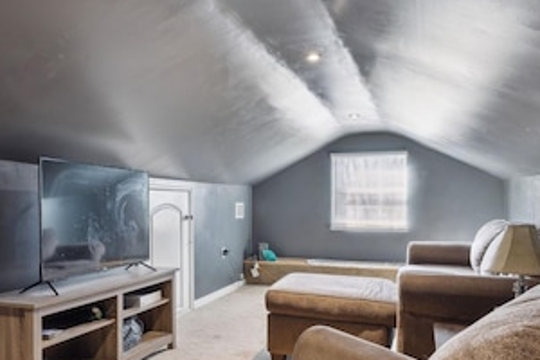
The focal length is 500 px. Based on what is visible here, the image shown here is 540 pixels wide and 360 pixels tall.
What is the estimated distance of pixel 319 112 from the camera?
535 centimetres

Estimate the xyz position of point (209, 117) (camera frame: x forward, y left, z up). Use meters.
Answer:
(3.94, 0.49, 0.48)

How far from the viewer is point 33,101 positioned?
2444mm

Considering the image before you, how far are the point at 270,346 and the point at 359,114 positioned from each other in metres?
3.15

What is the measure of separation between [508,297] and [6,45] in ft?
8.85

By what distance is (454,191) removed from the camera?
6.80 m

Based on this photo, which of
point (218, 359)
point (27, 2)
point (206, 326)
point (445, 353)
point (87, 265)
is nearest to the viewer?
point (445, 353)

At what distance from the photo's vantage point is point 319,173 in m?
7.24

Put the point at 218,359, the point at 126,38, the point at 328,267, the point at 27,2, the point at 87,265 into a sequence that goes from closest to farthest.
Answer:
the point at 27,2, the point at 126,38, the point at 87,265, the point at 218,359, the point at 328,267

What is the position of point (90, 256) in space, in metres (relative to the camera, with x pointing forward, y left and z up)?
(2.97, 1.12, -0.48)

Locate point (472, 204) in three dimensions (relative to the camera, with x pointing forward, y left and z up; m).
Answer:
(6.72, -2.54, -0.34)

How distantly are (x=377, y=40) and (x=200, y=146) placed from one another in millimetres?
2025

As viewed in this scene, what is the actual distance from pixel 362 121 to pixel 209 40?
3.65 metres

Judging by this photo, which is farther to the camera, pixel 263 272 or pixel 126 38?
pixel 263 272

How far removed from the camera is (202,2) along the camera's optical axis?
248cm

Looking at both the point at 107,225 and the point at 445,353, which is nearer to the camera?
the point at 445,353

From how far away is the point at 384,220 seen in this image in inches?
277

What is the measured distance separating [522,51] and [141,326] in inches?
117

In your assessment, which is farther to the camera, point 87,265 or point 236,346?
point 236,346

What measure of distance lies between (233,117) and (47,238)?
2.02m

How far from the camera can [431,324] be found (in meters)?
2.87

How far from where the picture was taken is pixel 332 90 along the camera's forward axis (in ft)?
14.8

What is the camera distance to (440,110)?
13.4ft
